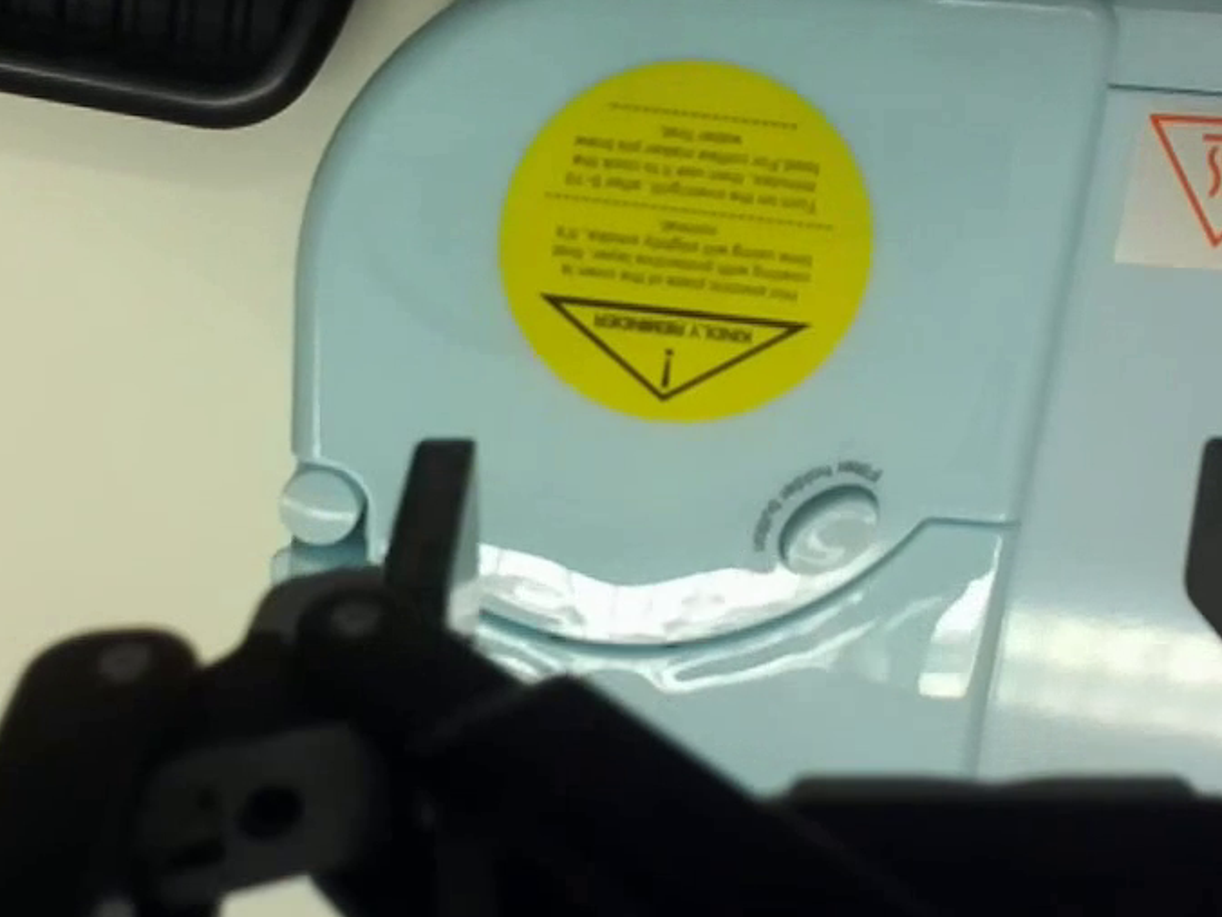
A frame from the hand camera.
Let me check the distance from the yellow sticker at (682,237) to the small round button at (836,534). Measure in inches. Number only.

2.5

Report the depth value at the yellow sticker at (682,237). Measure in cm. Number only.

23.2

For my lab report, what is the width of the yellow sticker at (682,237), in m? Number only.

0.065

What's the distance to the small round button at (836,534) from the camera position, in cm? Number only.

24.8

